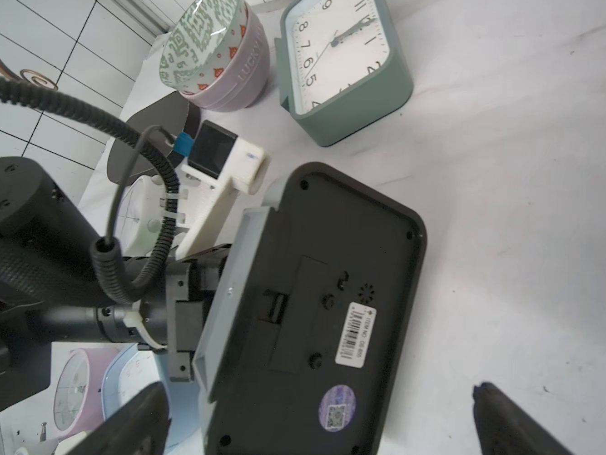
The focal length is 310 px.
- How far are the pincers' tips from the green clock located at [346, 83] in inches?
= 8.6
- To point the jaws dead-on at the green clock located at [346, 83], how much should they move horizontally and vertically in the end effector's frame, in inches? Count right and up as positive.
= (0.7, 2.9)
